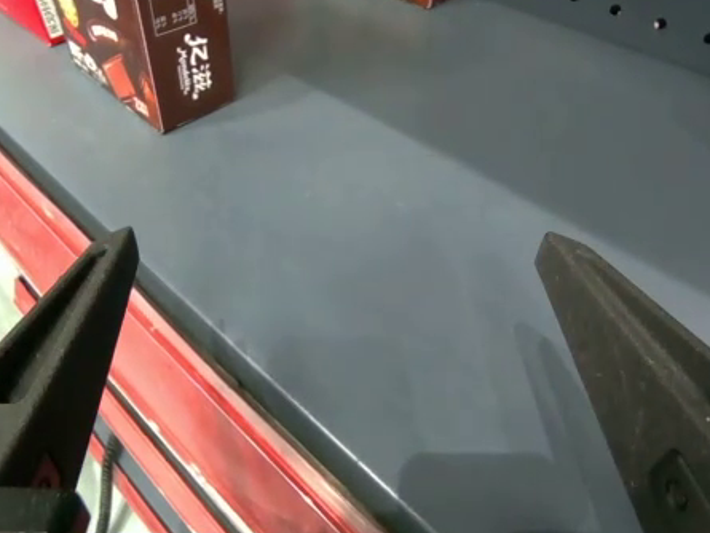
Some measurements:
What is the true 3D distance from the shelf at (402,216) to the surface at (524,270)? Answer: The distance of the shelf at (402,216) from the surface at (524,270) is about 0.056m.
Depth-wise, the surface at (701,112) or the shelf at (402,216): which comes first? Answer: Between the surface at (701,112) and the shelf at (402,216), the one closer to the camera is the shelf at (402,216).
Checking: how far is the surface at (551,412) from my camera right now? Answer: The depth of the surface at (551,412) is 0.178m.
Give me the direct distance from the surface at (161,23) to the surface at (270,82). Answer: A straight line from the surface at (161,23) to the surface at (270,82) would be 0.086m long.
